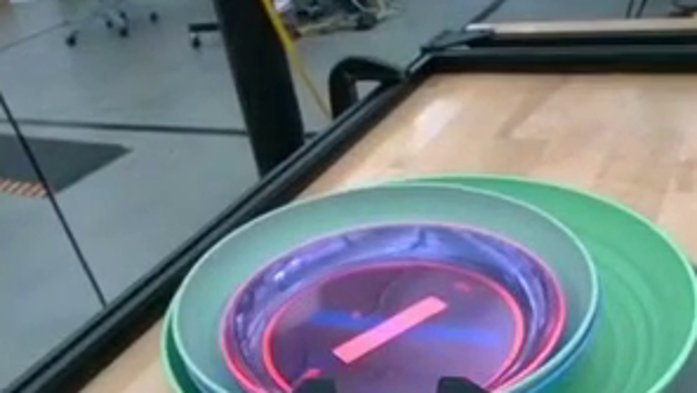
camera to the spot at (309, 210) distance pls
43.6 cm
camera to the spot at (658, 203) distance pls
48.9 cm
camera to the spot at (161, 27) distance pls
523.4 cm
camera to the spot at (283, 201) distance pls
56.5 cm
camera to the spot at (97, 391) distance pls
38.7 cm
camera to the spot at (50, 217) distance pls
273.3 cm
